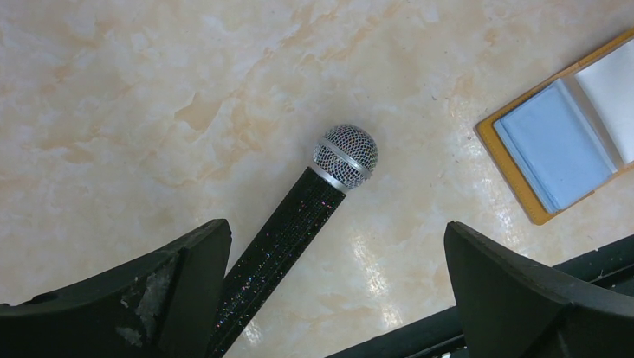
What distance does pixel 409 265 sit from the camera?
32.4 cm

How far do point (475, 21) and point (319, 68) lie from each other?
14.0cm

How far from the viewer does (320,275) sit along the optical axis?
329 millimetres

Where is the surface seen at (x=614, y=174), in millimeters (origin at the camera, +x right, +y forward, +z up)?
(253, 303, 4)

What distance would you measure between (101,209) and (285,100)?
188 mm

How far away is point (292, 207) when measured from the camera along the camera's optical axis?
0.290m

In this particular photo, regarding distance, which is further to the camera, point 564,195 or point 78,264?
point 78,264

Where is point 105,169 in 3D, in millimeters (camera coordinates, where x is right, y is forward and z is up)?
(-185, 335, 9)

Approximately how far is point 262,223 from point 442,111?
18.4 cm

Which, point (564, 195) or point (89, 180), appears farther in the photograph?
point (89, 180)

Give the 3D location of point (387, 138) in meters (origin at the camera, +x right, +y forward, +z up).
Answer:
(0.061, 0.321, 0.035)

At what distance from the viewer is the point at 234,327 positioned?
0.301m

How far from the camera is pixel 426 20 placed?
0.316m

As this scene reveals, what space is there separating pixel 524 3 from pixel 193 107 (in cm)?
29.8

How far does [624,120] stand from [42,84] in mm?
496

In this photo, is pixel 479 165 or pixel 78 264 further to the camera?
pixel 78 264

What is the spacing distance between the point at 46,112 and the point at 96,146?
0.173 ft

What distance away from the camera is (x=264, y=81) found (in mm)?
325

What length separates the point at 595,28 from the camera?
0.309 m

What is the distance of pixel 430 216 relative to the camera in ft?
1.056

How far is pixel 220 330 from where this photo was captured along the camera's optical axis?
0.978 feet
